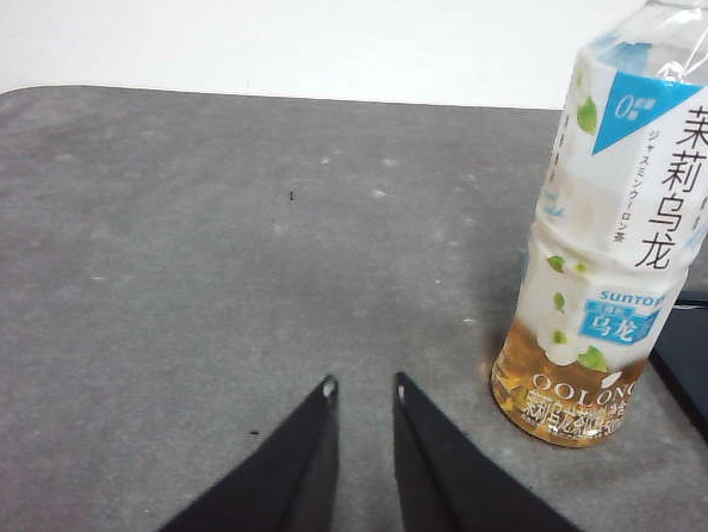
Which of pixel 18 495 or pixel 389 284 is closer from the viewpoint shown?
pixel 18 495

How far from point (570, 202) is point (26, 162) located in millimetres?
484

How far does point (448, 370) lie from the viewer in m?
0.300

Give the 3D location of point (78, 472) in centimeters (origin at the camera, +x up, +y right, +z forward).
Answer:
(-8.8, -11.8, 23.6)

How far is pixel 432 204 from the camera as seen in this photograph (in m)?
0.469

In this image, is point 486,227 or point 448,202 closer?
point 486,227

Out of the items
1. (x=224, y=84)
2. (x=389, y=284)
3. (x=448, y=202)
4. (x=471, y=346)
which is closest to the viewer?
(x=471, y=346)

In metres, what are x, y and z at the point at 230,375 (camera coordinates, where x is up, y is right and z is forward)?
(-0.058, -0.065, 0.288)

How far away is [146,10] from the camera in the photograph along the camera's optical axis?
64.8 centimetres

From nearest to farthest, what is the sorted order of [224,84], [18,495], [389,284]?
[18,495]
[389,284]
[224,84]

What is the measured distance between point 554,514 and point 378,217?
0.381 metres

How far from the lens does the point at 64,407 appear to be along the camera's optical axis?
0.266 meters

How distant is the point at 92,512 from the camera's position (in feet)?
0.726

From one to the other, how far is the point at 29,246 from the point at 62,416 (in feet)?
0.565

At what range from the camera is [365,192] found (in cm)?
48.4

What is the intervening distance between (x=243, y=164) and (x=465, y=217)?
219 mm

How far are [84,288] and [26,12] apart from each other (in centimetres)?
49.0

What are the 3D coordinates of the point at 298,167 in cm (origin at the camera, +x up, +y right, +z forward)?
(9.5, -5.3, 52.2)

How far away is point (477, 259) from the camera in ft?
1.307

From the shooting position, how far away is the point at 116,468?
23.9cm

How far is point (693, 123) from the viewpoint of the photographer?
0.540 ft

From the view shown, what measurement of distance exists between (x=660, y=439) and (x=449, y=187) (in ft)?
0.949

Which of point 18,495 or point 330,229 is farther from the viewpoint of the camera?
point 330,229
